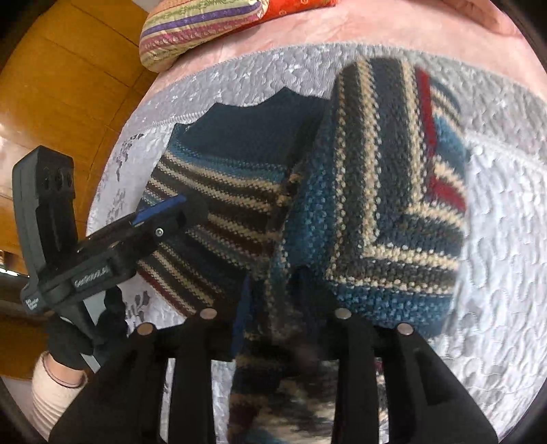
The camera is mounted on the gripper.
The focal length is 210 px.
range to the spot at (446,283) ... 81 millimeters
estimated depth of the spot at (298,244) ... 117 millimeters
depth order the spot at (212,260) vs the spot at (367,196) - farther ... the spot at (212,260)
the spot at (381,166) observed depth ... 105 millimeters
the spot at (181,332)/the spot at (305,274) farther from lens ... the spot at (305,274)
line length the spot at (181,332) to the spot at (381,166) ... 130 millimeters
